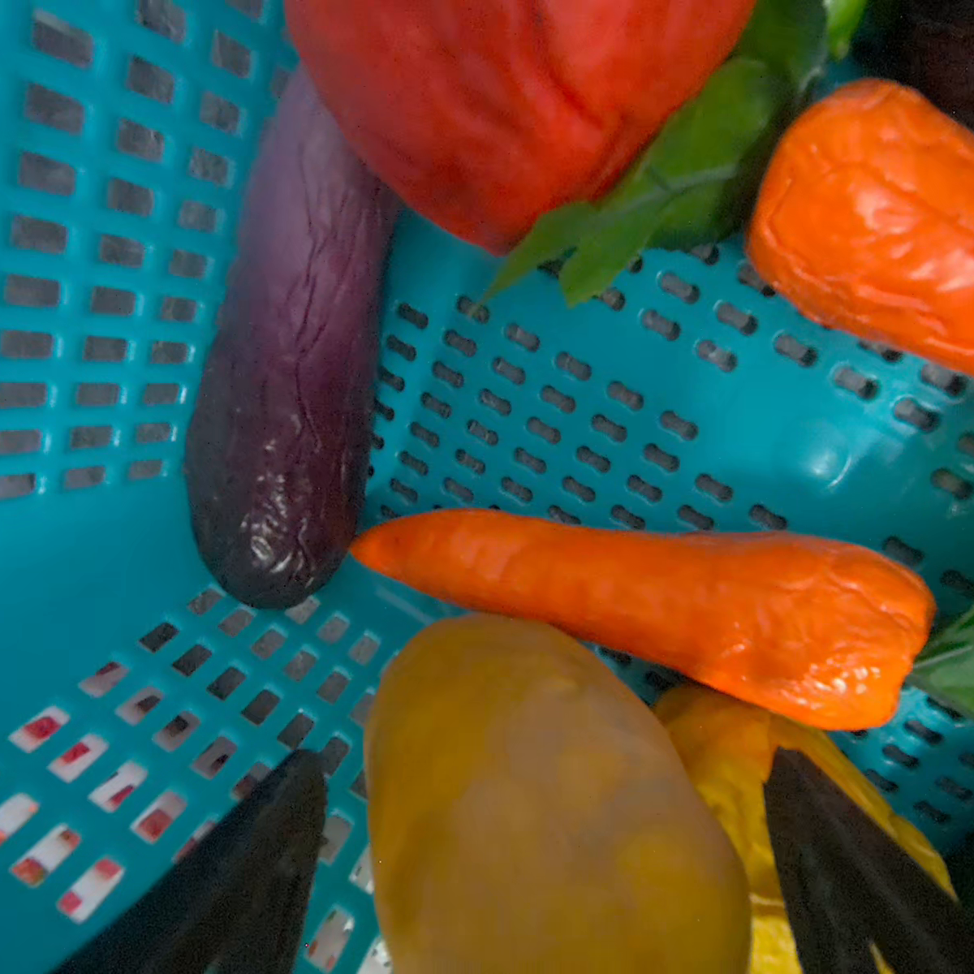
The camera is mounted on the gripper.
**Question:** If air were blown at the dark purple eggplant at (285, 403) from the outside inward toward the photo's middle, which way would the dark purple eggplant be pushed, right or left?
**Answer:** Right.

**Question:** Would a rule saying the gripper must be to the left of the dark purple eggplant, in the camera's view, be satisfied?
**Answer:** No.

